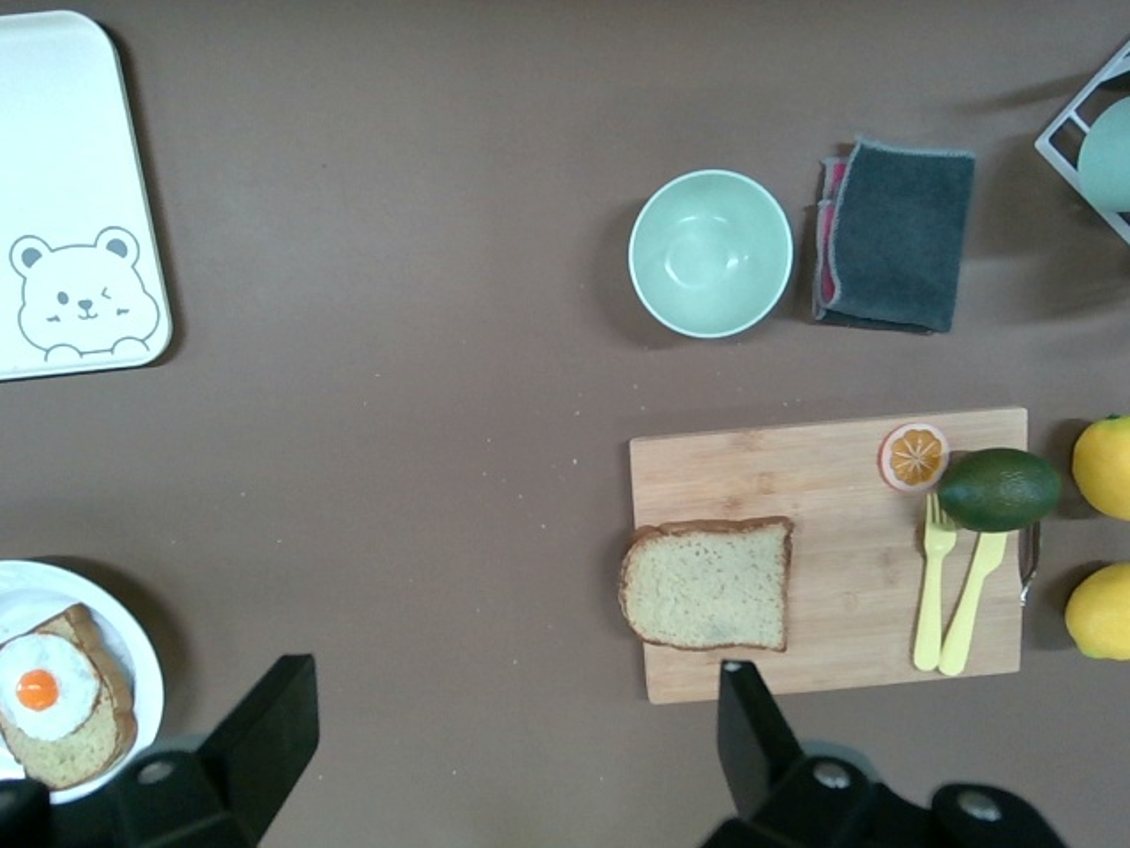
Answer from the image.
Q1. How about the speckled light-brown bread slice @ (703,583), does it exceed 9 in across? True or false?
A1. false

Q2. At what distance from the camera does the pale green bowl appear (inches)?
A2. approx. 21 in

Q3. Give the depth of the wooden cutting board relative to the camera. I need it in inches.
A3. approx. 22 in

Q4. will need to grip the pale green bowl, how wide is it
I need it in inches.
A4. approx. 5 in

